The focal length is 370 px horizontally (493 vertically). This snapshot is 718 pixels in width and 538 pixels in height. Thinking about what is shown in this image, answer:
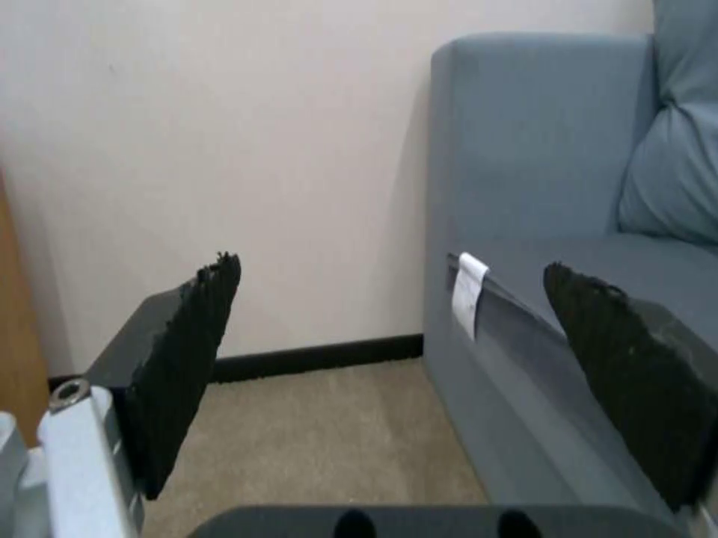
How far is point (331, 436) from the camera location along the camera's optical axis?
2.432 feet

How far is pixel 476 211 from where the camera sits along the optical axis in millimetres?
724

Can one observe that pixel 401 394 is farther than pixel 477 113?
Yes

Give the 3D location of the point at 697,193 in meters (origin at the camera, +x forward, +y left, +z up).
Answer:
(0.618, -0.576, 0.098)

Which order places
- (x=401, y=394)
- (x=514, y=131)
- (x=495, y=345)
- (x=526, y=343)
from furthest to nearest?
(x=401, y=394), (x=514, y=131), (x=495, y=345), (x=526, y=343)

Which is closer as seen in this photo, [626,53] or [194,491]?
[194,491]

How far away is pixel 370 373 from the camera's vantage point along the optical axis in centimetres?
91.6

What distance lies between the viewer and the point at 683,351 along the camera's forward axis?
0.08m

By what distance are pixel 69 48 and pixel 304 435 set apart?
72.8 cm

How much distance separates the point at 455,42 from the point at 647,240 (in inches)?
17.79

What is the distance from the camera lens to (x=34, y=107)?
0.70 metres

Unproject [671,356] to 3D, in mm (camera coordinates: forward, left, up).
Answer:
(77, -66, -14)

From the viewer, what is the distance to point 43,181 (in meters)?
0.73

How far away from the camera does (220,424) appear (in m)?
0.77

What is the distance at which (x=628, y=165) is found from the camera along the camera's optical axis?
739 mm

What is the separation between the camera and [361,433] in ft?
2.46

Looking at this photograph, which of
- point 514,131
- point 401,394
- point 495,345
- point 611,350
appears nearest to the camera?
point 611,350

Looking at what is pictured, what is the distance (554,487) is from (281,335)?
638mm

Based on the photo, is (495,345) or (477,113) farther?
(477,113)

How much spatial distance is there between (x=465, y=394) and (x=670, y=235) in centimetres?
43.3

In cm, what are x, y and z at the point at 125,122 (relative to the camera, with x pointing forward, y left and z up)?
(73.6, 47.9, 22.7)

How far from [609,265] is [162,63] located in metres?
0.85

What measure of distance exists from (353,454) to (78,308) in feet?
2.10
